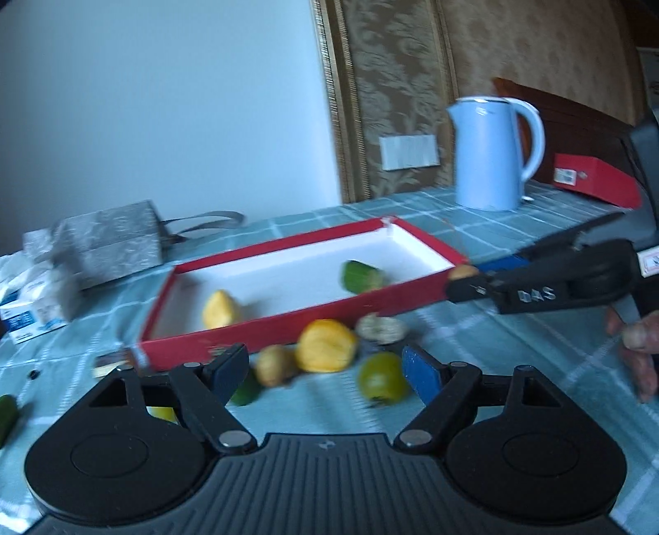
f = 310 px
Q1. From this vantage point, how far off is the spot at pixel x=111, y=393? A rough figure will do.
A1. 7 cm.

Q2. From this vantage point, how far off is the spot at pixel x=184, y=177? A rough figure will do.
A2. 71 cm.

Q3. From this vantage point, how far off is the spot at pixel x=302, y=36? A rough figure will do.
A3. 65 cm.

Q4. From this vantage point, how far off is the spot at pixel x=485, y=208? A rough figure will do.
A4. 55 cm.

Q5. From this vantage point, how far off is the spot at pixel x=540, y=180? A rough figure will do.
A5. 77 cm.

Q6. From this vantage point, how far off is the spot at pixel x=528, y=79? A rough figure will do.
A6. 85 cm.

